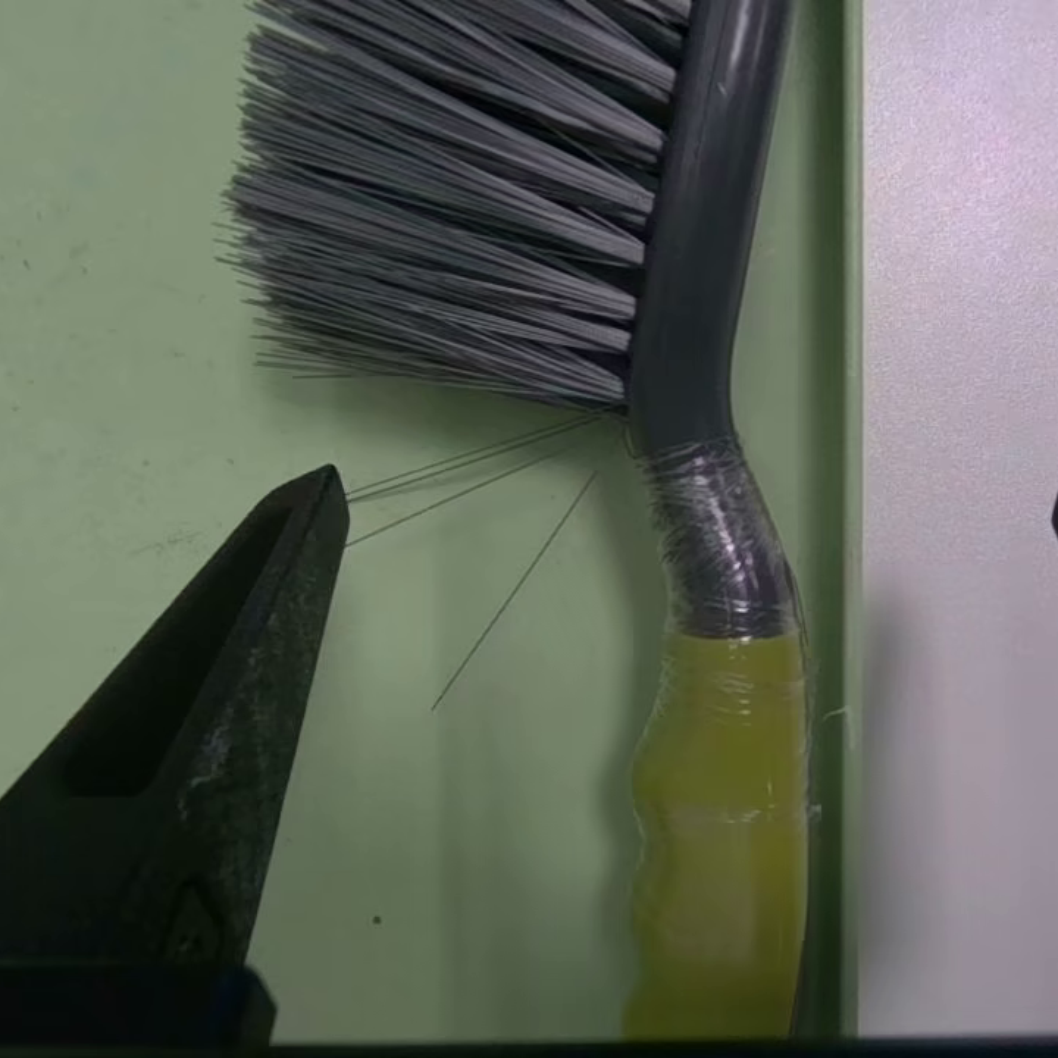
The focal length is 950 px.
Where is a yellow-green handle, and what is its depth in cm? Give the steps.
Position in the image: (722, 783)
Opposite edges: (643, 834), (807, 840)
Apparent size = sqrt((807 - 643)**2 + (840 - 834)**2) = 164 px
Actual size ~ 2.4 cm
Distance from the camera = focal length * actual size / apparent size = 950 * 2.4 / 164 = 13.9 cm
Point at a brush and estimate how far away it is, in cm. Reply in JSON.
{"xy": [498, 178], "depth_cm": 13.8}
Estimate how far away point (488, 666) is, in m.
0.174
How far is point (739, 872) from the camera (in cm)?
13.7
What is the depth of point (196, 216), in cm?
17.3
